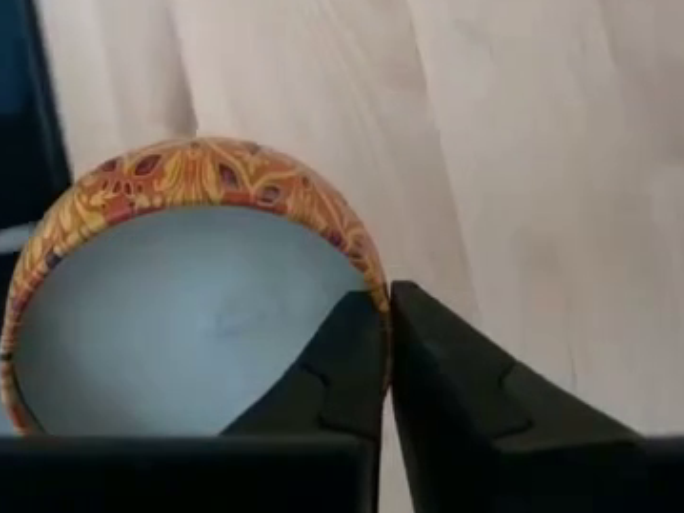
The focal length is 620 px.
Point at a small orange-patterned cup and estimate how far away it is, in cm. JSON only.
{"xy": [197, 254], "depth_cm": 10.9}
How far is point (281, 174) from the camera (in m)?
0.103
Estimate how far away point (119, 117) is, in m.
0.258
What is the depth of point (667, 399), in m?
0.136
